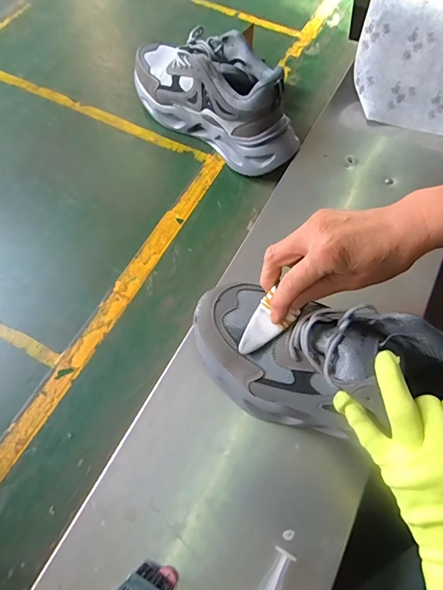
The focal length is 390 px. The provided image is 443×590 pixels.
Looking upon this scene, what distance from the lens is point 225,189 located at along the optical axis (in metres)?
0.598

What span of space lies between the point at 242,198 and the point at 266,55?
349 mm

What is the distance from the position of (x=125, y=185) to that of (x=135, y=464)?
0.412 meters

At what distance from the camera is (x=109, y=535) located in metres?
0.366

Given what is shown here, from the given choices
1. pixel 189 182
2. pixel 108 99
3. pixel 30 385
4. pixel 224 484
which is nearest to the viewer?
pixel 224 484

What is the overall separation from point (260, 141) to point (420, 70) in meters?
0.265

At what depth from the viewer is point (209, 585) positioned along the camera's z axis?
1.121ft

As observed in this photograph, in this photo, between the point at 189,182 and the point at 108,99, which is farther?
the point at 108,99

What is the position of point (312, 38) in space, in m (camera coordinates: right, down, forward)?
(0.180, -0.499, 0.768)

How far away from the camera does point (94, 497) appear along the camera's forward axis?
1.240 feet

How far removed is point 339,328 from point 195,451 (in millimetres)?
195

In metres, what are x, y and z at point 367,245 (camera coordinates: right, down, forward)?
(0.117, -0.039, 0.308)

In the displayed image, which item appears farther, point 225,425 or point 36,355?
point 36,355

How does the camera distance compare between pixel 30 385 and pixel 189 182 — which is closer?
pixel 30 385

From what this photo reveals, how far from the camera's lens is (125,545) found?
1.196 ft

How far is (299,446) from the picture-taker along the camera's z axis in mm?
396

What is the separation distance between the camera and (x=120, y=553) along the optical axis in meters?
0.360

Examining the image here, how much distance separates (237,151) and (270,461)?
1.418ft

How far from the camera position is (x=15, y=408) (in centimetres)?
45.7

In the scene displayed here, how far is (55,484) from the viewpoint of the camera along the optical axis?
419 mm

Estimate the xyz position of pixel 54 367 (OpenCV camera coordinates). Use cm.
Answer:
(-20.1, 8.8, 47.7)

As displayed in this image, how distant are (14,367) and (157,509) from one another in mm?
244

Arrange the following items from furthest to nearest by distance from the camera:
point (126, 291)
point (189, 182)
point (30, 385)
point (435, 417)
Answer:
point (189, 182), point (126, 291), point (30, 385), point (435, 417)
